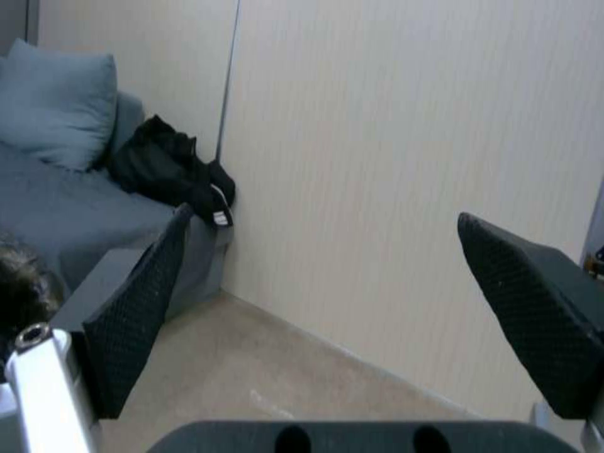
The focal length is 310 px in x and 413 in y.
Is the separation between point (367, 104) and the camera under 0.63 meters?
Nope
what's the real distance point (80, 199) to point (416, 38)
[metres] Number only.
1.137
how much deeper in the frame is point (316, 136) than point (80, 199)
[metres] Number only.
0.288
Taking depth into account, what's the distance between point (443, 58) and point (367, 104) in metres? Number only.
0.270
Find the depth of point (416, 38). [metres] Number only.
1.049
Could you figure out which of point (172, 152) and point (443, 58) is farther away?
point (172, 152)
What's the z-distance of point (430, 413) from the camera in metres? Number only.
1.036
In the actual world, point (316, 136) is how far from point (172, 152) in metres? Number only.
0.555
